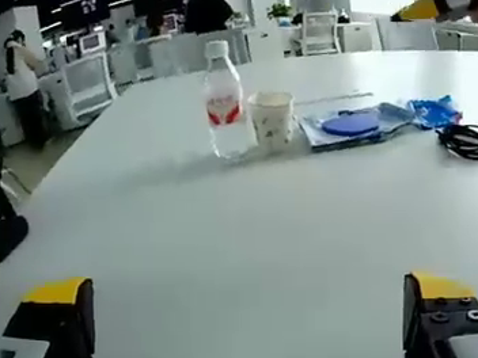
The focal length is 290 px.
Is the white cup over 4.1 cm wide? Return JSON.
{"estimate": true}

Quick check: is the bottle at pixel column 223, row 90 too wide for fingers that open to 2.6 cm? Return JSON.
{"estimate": true}

